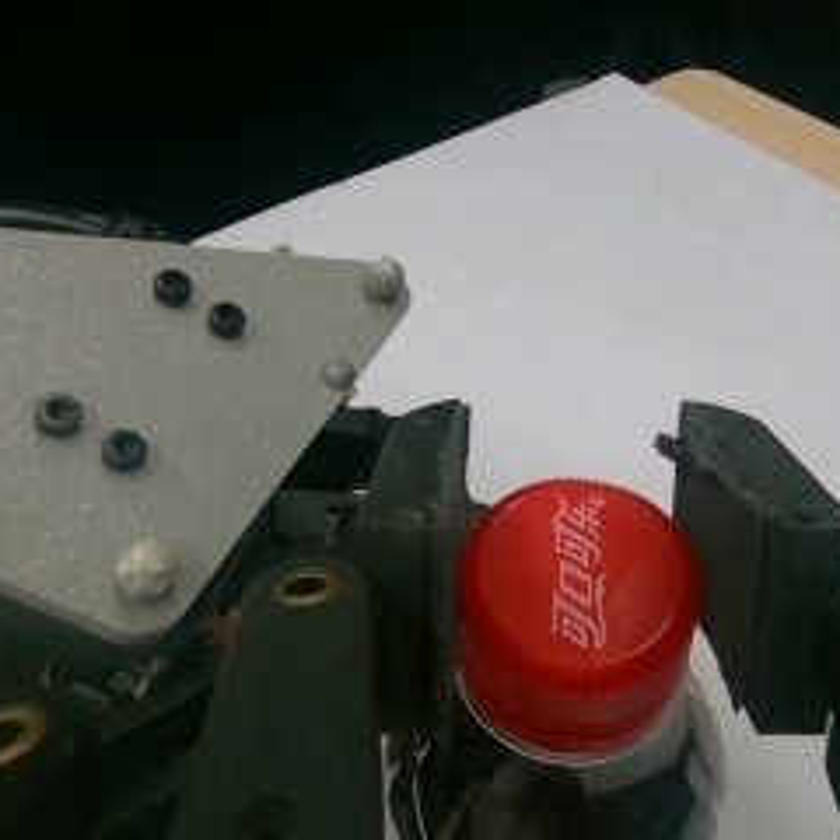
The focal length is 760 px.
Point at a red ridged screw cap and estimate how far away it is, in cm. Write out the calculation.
Location: (572, 607)
Edge pixels: (460, 623), (694, 623)
Apparent size = 694 - 460 = 234 px
Real size ≈ 2.8 cm
Depth = focal length * real size / apparent size = 760 * 2.8 / 234 = 9.1 cm
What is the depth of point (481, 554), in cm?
8.3
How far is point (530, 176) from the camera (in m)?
0.493
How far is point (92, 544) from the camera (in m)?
0.063
